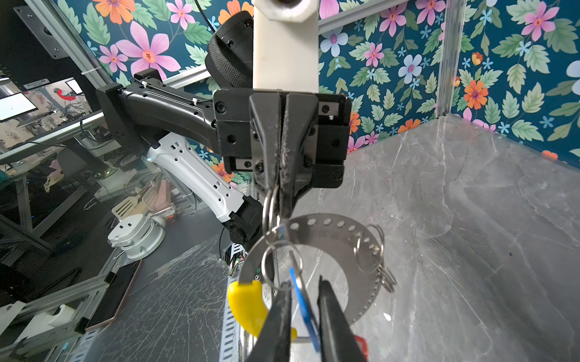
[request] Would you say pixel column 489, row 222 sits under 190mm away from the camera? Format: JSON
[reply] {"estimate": false}
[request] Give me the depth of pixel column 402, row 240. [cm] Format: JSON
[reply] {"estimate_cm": 45.2}
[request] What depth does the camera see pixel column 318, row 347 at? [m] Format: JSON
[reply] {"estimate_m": 0.077}
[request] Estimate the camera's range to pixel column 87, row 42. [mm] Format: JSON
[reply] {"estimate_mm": 510}
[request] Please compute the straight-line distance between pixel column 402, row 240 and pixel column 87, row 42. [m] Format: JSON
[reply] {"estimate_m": 0.887}
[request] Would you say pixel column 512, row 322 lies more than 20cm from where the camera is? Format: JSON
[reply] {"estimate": true}
